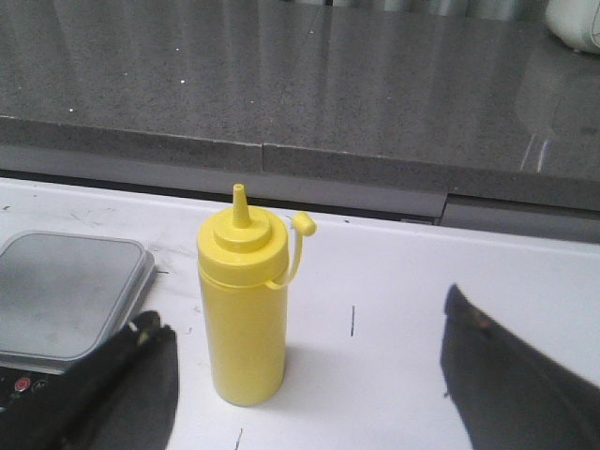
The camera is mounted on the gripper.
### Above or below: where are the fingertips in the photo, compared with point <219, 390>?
above

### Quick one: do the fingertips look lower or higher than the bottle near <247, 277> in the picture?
lower

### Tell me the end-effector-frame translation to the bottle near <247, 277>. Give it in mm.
left by 35 millimeters; down by 67 millimeters; forward by 158 millimeters

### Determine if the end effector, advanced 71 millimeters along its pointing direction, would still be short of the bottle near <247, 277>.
yes

